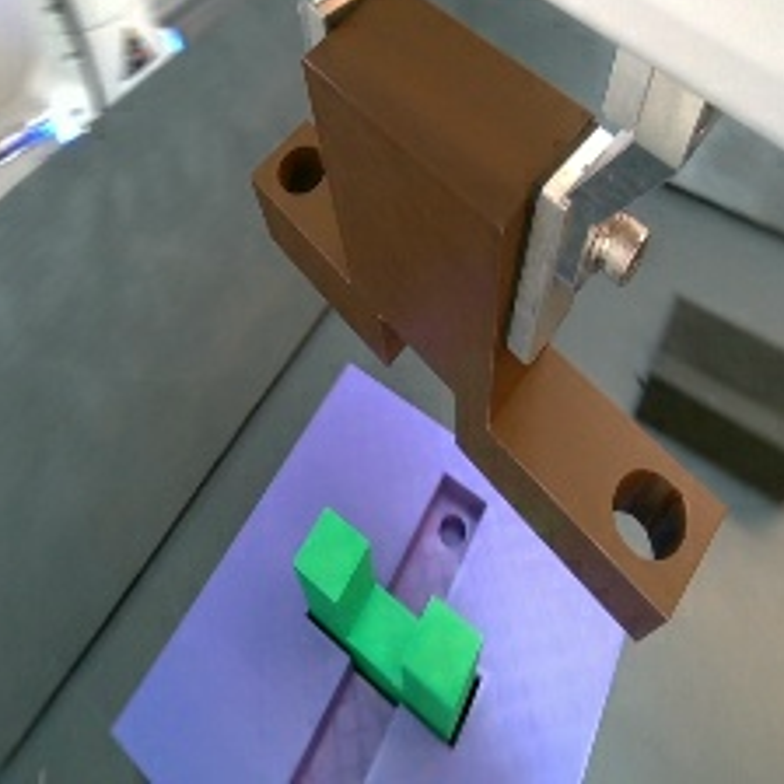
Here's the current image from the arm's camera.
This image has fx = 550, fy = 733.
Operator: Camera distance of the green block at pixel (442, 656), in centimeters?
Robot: Depth: 26.9cm.
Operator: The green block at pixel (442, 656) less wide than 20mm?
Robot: No.
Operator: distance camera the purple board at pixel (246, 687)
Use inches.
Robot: Roughly 12.4in from the viewpoint.
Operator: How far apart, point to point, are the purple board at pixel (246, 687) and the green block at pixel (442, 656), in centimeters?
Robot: The distance is about 12.4cm.
